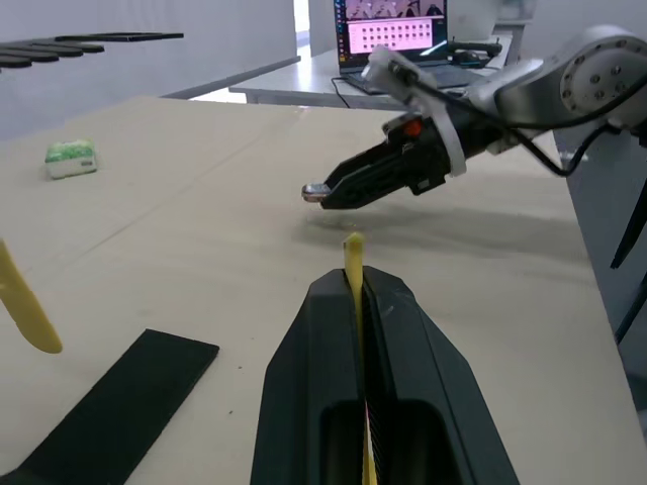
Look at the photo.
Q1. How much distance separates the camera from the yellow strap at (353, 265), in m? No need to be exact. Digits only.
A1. 0.09

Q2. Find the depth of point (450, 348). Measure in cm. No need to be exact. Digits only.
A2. 7

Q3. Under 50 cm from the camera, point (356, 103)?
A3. no

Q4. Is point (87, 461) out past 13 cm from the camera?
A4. yes

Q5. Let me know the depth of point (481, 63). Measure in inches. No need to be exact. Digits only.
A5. 44

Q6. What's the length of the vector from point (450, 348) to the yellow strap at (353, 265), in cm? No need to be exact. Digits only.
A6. 3

